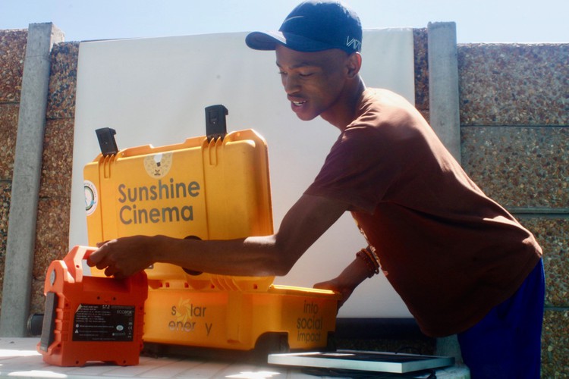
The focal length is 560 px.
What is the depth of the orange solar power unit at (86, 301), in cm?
121.9
